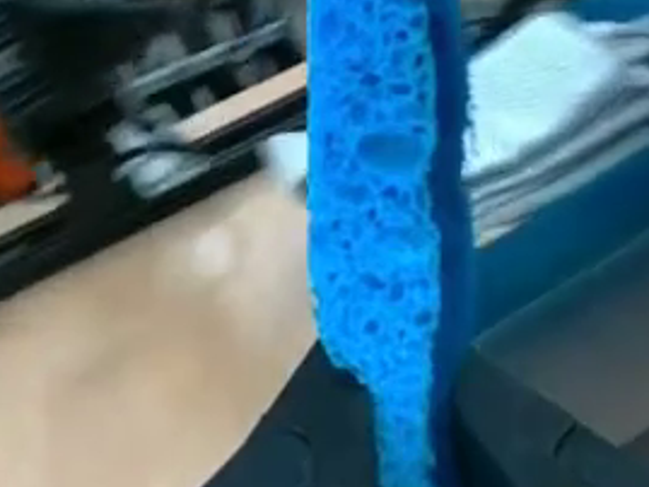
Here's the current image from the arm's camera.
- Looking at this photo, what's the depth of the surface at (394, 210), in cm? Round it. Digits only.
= 9
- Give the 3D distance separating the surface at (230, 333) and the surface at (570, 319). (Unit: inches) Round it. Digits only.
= 9
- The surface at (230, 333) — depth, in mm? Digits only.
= 453
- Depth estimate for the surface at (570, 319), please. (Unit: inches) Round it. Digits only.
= 11
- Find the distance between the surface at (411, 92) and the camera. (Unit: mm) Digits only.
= 85
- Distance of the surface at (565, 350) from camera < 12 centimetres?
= no
